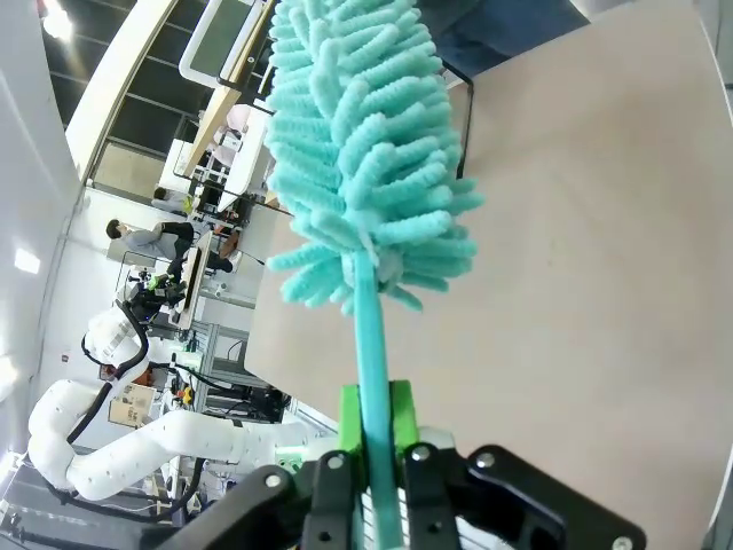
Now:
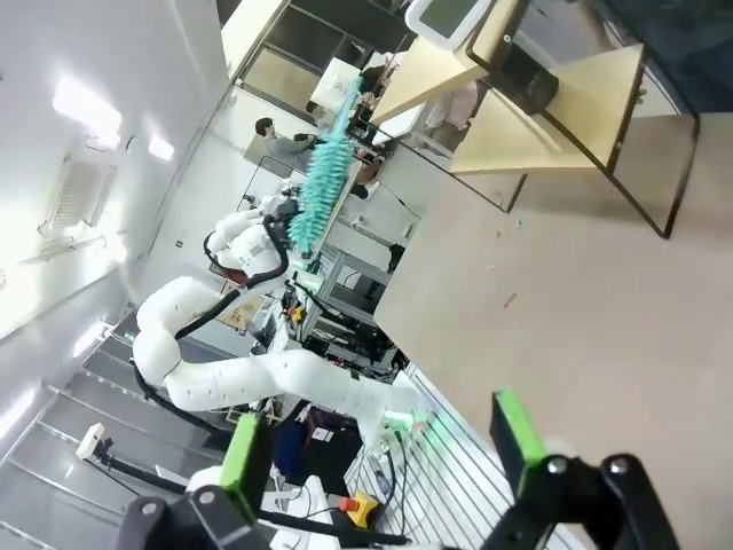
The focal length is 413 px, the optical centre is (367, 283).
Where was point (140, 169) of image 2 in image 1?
[10, 287]
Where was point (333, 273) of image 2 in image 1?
[210, 346]
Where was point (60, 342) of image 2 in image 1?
out of view
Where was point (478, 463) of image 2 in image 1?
hidden
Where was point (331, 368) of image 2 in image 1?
[212, 421]
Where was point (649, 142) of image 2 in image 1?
hidden
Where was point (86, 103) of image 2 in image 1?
out of view
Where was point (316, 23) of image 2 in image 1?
[154, 109]
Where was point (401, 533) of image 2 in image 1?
out of view
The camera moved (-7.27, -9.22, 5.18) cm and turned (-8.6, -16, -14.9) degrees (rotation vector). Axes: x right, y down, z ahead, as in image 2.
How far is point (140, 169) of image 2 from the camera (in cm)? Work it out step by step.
Same point in image 1: (10, 287)
Lens distortion: too large to triangulate
Depth by eye ≈ 363.7 cm
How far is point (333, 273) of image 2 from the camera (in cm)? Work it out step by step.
Same point in image 1: (210, 346)
Lens distortion: too large to triangulate
Depth by eye ≈ 238.6 cm
